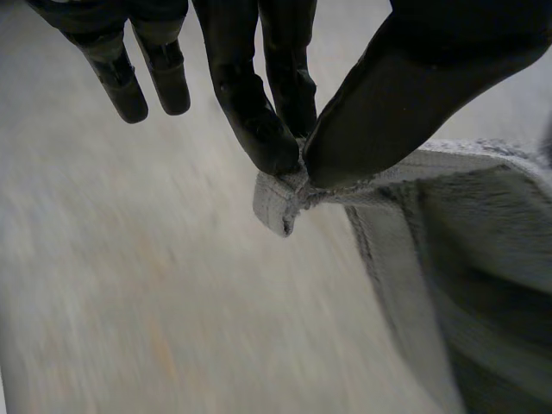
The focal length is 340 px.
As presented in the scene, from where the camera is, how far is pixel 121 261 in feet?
2.014

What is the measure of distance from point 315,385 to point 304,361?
37 millimetres

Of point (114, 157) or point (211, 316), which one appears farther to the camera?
point (114, 157)

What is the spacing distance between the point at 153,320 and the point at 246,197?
0.278m

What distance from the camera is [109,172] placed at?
71.7cm

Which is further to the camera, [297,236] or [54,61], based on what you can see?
[54,61]

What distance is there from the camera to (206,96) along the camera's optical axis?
2.712 ft

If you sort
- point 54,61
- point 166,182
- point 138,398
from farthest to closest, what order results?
1. point 54,61
2. point 166,182
3. point 138,398

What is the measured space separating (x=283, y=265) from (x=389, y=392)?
0.842 feet

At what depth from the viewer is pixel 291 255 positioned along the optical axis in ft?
2.026

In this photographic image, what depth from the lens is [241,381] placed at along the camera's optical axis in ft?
1.680

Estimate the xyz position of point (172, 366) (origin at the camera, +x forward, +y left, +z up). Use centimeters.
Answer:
(52.4, 16.2, -24.4)

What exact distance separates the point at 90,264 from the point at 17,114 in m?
0.479

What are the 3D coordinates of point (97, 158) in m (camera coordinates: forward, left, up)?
(0.738, 0.392, 0.113)

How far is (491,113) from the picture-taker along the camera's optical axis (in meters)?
0.758

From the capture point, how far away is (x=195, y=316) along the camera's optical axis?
563 mm

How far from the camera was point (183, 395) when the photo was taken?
1.651 ft
